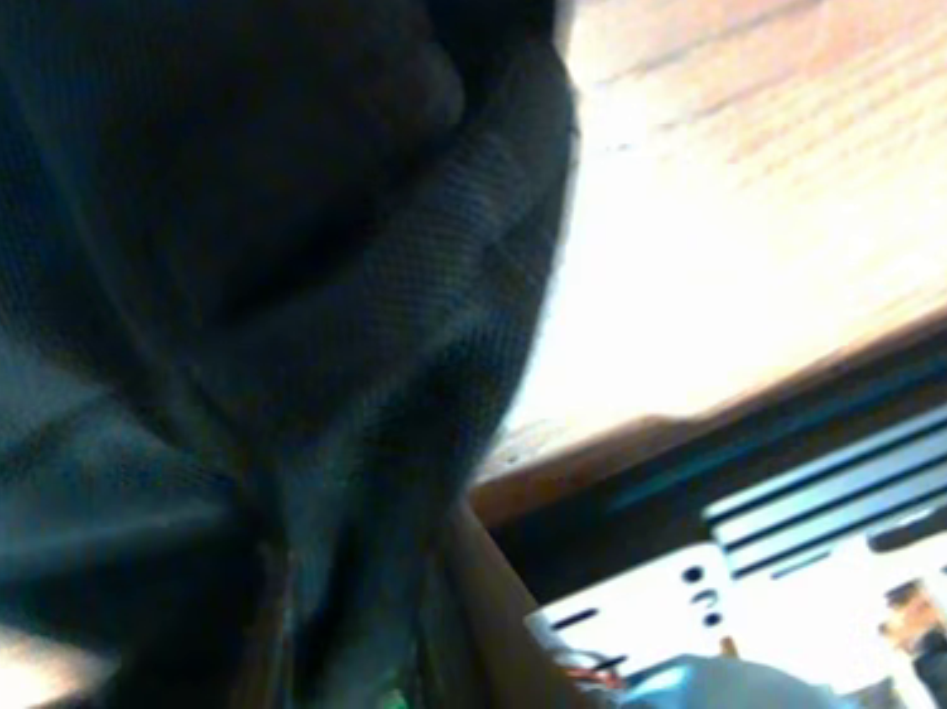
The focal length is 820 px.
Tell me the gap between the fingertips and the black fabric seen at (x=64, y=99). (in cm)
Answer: 8.1 centimeters
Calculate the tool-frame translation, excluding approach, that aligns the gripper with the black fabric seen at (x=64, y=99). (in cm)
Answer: left 4.6 centimeters / up 4.0 centimeters
